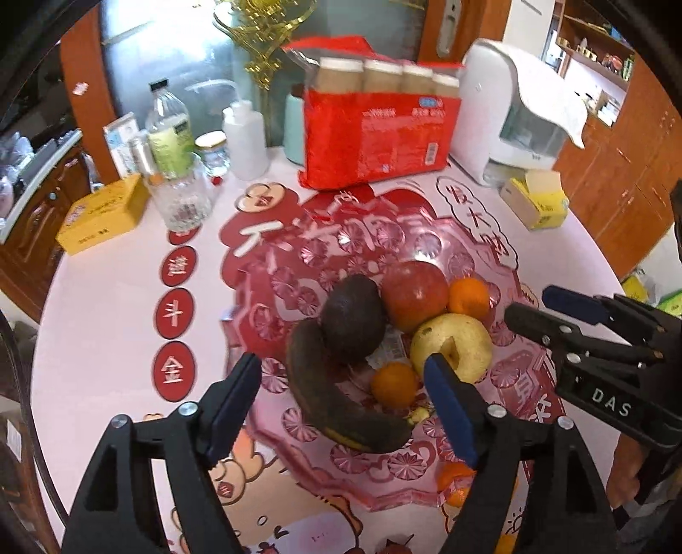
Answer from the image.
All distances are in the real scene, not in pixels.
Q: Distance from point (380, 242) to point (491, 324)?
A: 14.5cm
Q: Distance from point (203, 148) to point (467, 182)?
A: 48.0cm
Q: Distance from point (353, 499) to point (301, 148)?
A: 43.3cm
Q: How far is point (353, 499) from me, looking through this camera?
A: 12.0cm
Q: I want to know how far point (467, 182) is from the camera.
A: 43.6cm
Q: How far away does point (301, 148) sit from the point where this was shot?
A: 36.8cm
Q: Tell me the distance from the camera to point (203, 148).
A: 33.9cm
